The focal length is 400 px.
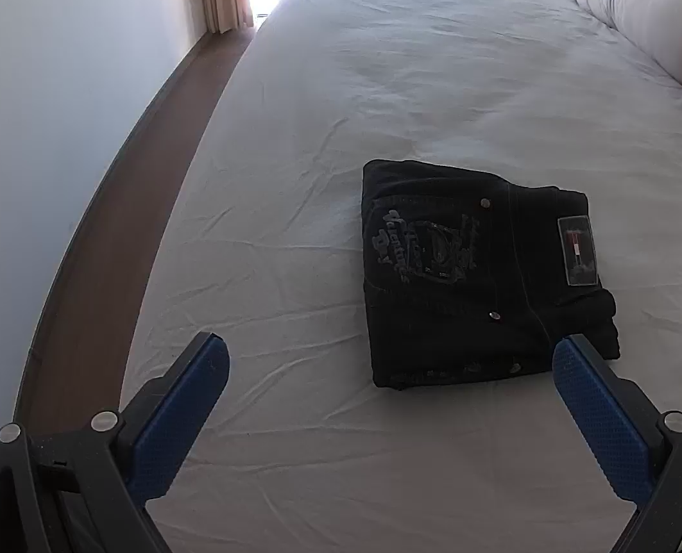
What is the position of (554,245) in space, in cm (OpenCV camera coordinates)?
(22.2, -2.9, 36.9)

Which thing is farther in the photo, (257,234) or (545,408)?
(257,234)

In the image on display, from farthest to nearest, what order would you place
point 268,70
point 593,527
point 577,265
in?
point 268,70, point 577,265, point 593,527

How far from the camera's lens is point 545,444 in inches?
10.48

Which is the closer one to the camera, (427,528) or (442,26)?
(427,528)

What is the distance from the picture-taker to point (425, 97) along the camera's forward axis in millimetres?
564

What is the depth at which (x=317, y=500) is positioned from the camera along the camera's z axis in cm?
25.8

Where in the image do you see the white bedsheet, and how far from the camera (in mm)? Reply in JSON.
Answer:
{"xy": [466, 81], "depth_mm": 597}

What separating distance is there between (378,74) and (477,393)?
0.542 meters

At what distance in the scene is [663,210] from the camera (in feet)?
1.340

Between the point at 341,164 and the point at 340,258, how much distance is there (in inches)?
5.93

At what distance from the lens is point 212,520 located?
0.248m

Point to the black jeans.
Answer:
[481, 275]

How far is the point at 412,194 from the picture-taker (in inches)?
15.82

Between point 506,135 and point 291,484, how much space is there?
0.512m

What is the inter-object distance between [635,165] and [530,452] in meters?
0.480

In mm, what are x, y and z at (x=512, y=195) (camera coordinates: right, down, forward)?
(186, -86, 394)

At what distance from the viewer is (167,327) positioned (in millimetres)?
339

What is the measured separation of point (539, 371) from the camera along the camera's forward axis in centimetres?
30.0
